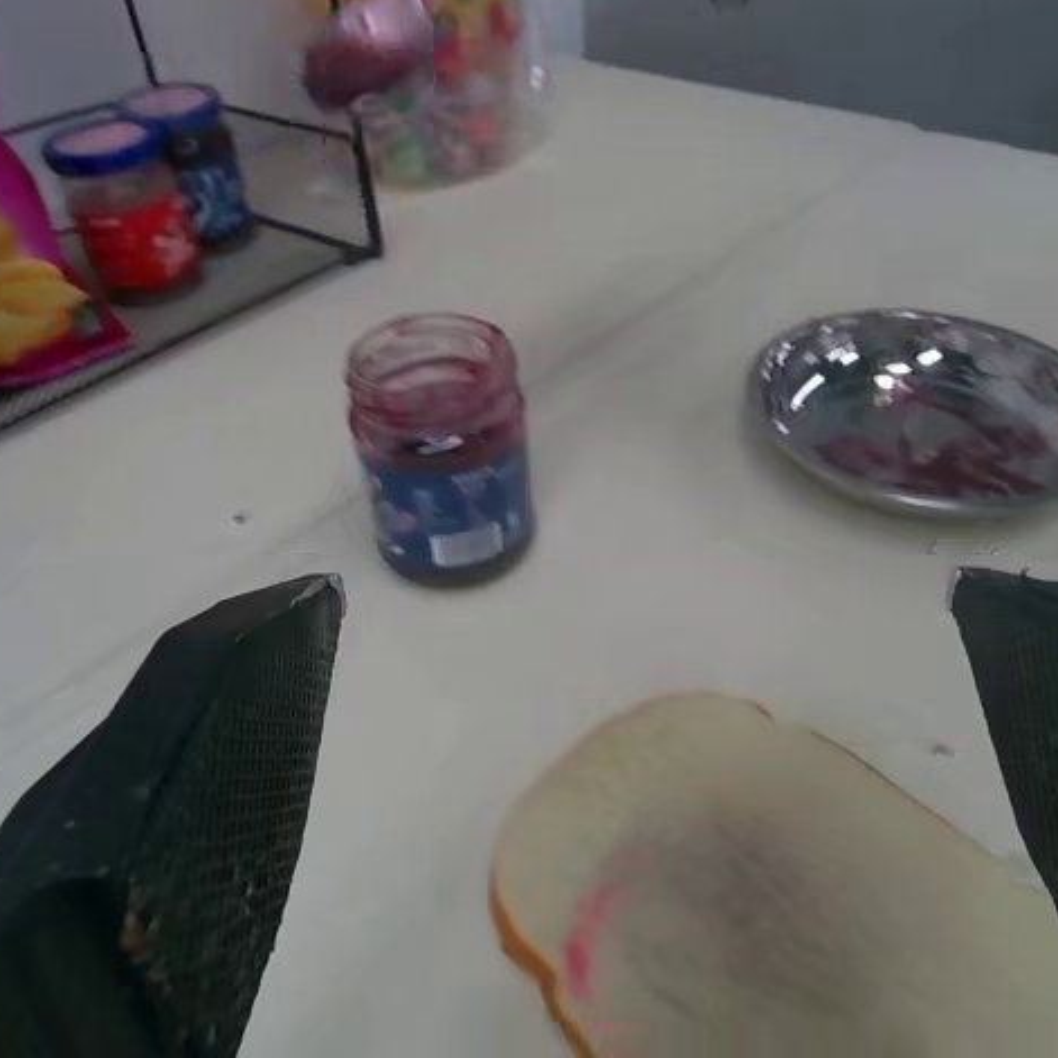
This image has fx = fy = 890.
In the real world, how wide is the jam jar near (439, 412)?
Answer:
about 5.2 cm
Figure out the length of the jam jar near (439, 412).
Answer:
about 9.0 cm
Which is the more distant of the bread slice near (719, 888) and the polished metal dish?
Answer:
the polished metal dish
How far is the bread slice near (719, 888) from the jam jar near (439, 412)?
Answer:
about 15.5 cm
